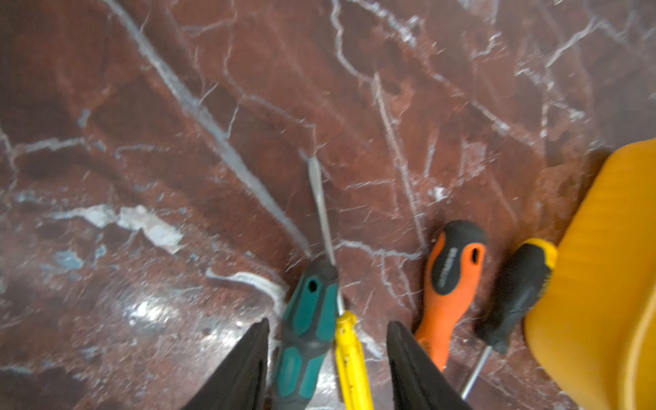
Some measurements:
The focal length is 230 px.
Compared with the spot at pixel [218, 68], the spot at pixel [590, 209] is farther from the lens by 7.3 centimetres.
The scene depth at the short yellow screwdriver at [349, 355] is 13.6 centimetres.
From the camera's viewpoint, the farther of the green-handled screwdriver at [308, 330] and the spot at pixel [352, 51] is the spot at pixel [352, 51].
